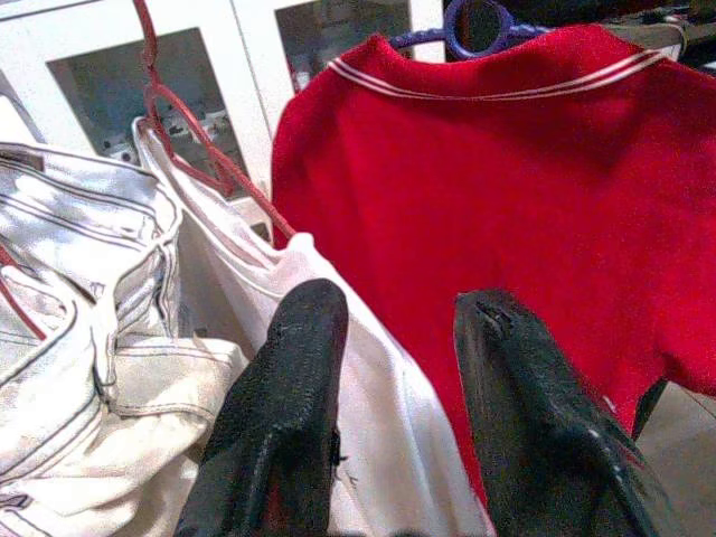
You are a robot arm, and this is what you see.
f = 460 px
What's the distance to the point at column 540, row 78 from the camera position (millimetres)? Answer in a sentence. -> I'd say 271 mm.
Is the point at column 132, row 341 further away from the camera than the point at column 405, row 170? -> No
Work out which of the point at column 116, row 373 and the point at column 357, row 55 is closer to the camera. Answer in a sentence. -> That's the point at column 116, row 373.
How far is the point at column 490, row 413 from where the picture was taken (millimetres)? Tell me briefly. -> Roughly 78 mm.
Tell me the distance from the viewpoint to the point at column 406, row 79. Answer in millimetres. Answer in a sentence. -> It's about 310 mm away.
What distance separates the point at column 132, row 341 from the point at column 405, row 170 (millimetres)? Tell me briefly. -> Around 230 mm.
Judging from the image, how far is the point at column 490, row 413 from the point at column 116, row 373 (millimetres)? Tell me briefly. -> Best guess: 168 mm.
